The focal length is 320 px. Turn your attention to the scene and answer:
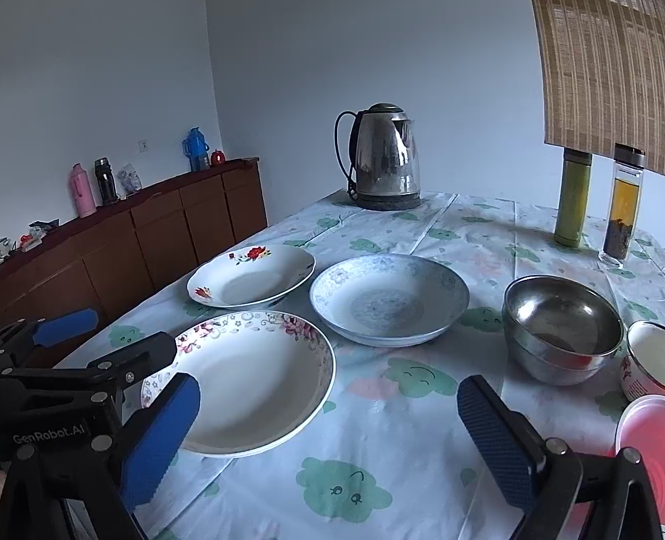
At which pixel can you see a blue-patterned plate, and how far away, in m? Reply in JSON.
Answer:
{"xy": [388, 300], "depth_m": 0.367}

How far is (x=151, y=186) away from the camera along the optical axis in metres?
2.066

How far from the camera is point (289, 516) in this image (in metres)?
0.155

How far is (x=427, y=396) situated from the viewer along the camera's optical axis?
0.782ft

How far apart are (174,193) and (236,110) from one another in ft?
3.395

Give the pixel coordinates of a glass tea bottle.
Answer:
(624, 205)

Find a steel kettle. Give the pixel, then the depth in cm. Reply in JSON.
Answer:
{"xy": [386, 157], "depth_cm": 67.9}

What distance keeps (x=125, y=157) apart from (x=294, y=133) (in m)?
1.315

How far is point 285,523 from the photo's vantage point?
5.89 inches

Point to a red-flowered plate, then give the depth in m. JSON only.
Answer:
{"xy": [252, 275], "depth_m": 0.453}

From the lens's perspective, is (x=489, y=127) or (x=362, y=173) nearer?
(x=362, y=173)

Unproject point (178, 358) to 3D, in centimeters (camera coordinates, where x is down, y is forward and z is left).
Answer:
(8.7, 27.8, 15.4)

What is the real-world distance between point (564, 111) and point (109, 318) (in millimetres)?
2981

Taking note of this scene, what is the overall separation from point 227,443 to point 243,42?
280.6 centimetres

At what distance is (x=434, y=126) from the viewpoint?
1707 millimetres

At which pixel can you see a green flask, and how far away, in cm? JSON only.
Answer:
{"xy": [575, 198], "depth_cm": 44.1}

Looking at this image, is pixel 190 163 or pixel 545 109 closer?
pixel 545 109

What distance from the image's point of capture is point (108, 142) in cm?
172.0

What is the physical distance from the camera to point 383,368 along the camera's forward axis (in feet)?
0.894

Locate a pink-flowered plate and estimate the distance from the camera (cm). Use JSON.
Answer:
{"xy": [252, 385], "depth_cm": 26.3}

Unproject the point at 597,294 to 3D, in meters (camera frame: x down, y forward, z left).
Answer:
(0.020, 0.235, -0.270)

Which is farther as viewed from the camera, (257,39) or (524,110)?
(257,39)

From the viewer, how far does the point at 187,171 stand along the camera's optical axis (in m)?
2.398
